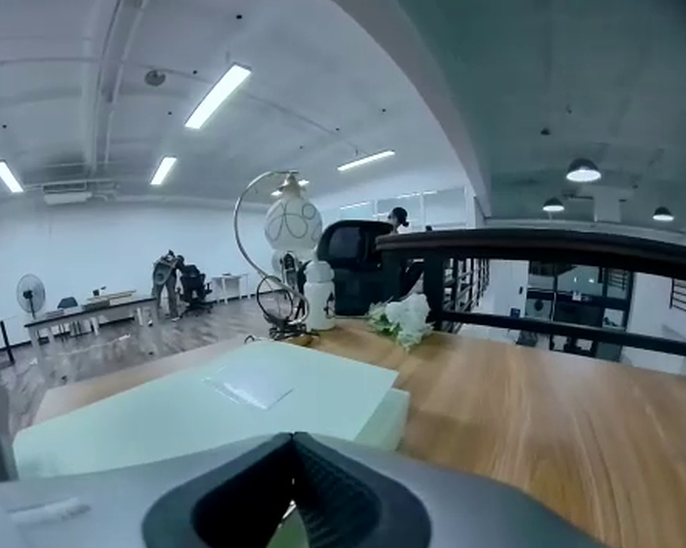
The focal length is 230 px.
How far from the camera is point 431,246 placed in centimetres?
68.6

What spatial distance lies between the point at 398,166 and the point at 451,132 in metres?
3.028

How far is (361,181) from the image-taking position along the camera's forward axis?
548.5cm

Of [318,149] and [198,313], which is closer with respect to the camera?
[198,313]

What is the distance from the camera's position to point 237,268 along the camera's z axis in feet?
18.554

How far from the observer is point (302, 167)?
582.2cm

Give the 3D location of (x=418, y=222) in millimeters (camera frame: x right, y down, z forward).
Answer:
(1624, -1119, 5092)

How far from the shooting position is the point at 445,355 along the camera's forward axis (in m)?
0.439

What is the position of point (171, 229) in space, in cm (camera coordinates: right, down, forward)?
(-378.8, -115.4, 442.2)

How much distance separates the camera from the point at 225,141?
404.6cm

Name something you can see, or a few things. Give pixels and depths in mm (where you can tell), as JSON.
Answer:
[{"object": "ring lamp", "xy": [290, 232]}, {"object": "folder", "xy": [217, 401], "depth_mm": 163}]

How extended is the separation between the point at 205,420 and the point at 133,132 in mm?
4921

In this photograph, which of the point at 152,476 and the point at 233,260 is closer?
the point at 152,476

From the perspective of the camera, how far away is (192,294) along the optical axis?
4.369m

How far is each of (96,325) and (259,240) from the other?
4.430m

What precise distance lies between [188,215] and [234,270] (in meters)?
1.770

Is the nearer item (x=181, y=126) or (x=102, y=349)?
(x=102, y=349)

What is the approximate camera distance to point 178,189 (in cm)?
448.4
